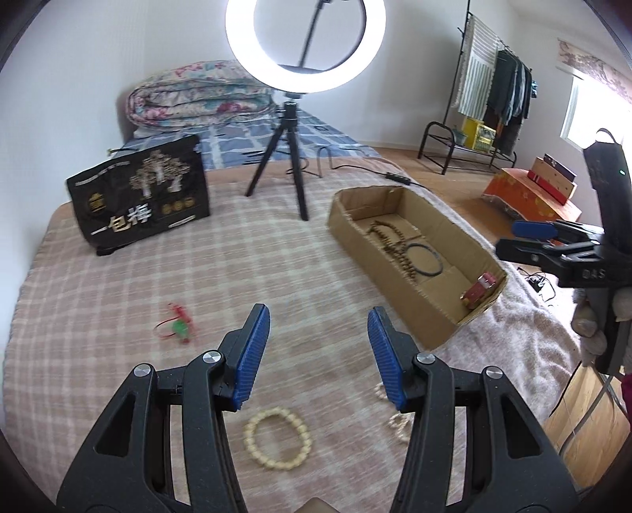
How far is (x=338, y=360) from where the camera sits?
23.2 centimetres

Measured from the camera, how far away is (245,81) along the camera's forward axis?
0.85 m

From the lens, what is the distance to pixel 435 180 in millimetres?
1573

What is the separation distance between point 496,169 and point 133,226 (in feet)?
11.12

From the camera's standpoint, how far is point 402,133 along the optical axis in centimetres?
194.2

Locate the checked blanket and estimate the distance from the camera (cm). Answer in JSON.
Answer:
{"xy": [119, 284], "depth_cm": 25.3}

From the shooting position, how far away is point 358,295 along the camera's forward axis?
0.30m

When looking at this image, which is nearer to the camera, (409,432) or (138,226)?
(409,432)

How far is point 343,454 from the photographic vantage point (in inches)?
6.21

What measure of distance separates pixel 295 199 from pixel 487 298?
1.237 feet

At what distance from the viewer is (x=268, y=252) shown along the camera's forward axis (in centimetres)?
34.2

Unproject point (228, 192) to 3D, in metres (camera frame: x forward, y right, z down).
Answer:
(0.456, -0.177, -0.112)

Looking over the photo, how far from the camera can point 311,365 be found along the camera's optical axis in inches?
8.85

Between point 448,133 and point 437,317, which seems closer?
point 437,317

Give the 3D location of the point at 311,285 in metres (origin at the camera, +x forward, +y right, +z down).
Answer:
(0.305, -0.006, 0.046)

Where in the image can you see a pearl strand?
[397,422]

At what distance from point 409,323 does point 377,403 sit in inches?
4.12

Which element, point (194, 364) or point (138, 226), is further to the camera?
point (138, 226)

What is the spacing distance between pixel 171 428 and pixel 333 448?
0.15 metres
